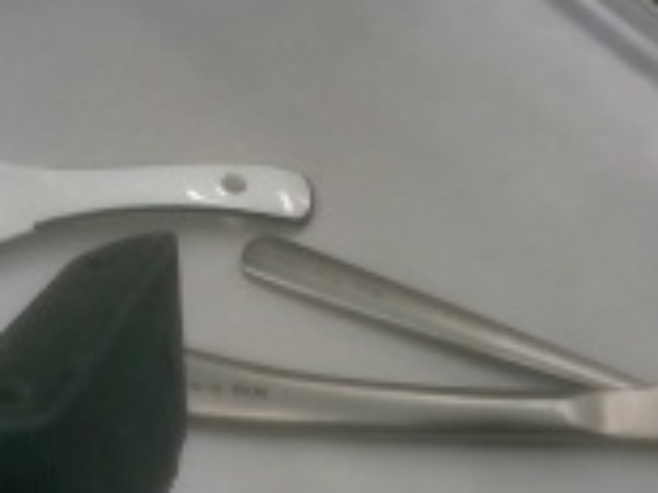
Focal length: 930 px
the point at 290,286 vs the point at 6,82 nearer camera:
The point at 290,286
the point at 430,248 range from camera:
23 cm
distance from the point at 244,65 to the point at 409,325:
10 cm
